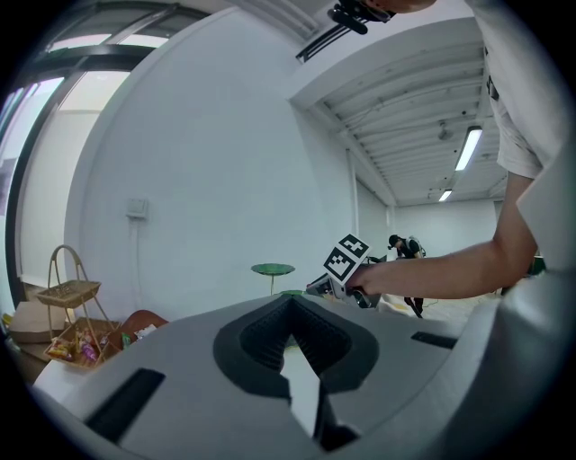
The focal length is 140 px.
What's the camera depth reading for the spot at x=291, y=193, in cm? Leave out the unit.
96.3

how far away is the spot at x=364, y=199 from the camera in this shot
In cm, please. Leave out the unit.
252.3

What's the distance from my viewpoint to the spot at x=254, y=159, in cm? Leave out the unit.
77.0

Measure how much further back the spot at x=298, y=180 is relative to the spot at x=241, y=257. In cm, please. Leave out the unit.
32.6

So how far away from us is the spot at x=362, y=176 in this picture, in cm? Leave out the unit.
248.9

Find the depth of the spot at x=396, y=135. In cm, please. Leave out the unit.
154.3

Estimate the distance that separates the spot at x=254, y=159 and the spot at x=291, y=193. In cm, please. Leave out the unit.
34.6

